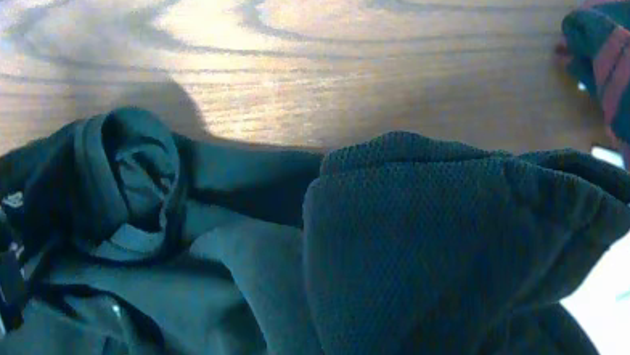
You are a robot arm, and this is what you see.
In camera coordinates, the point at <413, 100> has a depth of 0.372 meters.
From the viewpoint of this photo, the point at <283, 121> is 0.392 meters away.
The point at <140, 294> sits 0.360 meters from the camera.
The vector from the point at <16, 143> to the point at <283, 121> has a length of 0.224 meters.
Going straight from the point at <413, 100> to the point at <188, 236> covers 0.189 meters.
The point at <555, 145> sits 0.343 meters from the camera.
